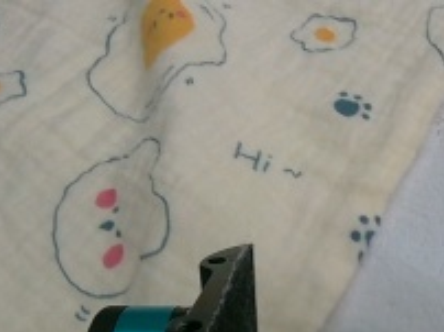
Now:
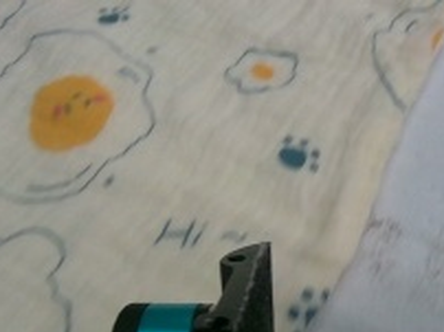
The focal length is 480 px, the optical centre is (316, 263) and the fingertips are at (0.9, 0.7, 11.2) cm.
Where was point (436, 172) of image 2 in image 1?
out of view
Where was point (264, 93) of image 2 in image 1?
[325, 53]
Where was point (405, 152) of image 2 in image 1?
out of view
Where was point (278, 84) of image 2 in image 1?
[338, 46]
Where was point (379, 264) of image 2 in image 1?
out of view
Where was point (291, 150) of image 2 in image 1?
[345, 102]
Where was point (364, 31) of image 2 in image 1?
[421, 4]
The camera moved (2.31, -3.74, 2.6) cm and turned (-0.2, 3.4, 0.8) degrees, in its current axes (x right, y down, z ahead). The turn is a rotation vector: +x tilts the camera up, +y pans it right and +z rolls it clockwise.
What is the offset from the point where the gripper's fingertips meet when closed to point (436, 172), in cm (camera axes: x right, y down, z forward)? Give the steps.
In image 1: out of view, so can't triangulate
Estimated depth ≈ 16.2 cm
Right of the camera = (x − centre x) × depth ÷ focal length = (436 − 316) × 16.2 ÷ 480 = 4.0 cm
Down from the camera = (y − centre y) × depth ÷ focal length = (172 − 263) × 16.2 ÷ 480 = -3.1 cm
Offset = (right, down, depth) − fingertips = (4.0, -3.1, 16.2) − (0.9, 0.7, 11.2) = (3.1, -3.8, 5.0) cm
Is that point where the fingertips would close? no
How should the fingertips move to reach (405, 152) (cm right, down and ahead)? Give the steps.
In image 1: out of view, so can't triangulate
Estimated depth ≈ 16.7 cm
Right of the camera = (x − centre x) × depth ÷ focal length = (405 − 316) × 16.7 ÷ 480 = 3.1 cm
Down from the camera = (y − centre y) × depth ÷ focal length = (152 − 263) × 16.7 ÷ 480 = -3.9 cm
Offset = (right, down, depth) − fingertips = (3.1, -3.9, 16.7) − (0.9, 0.7, 11.2) = (2.2, -4.6, 5.5) cm
Is that point where the fingertips would close? no
